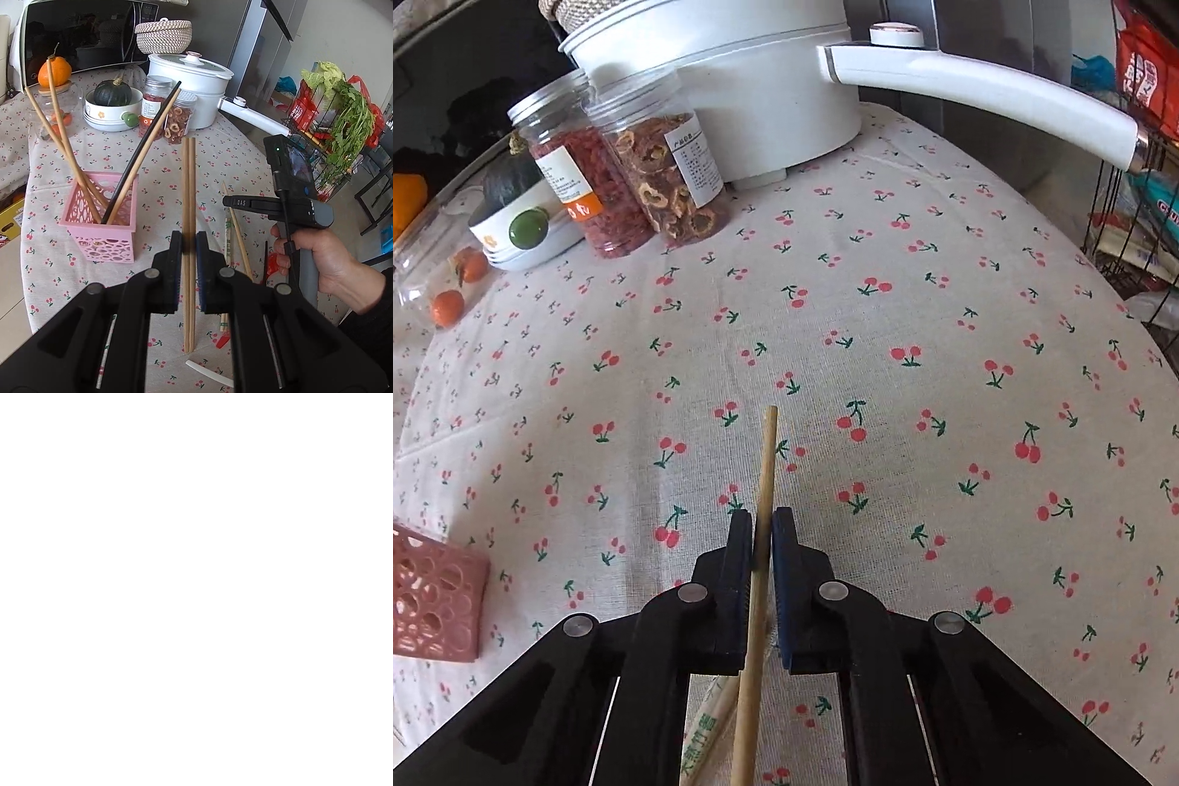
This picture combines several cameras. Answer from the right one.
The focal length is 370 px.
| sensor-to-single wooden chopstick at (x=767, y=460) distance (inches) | 6 |
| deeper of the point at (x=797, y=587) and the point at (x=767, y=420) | point at (x=767, y=420) |
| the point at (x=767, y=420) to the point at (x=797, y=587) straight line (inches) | 3 |
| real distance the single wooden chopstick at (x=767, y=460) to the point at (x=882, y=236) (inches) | 6 |
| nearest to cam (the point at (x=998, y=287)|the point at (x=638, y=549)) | point at (x=638, y=549) |
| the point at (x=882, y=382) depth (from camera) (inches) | 6 |
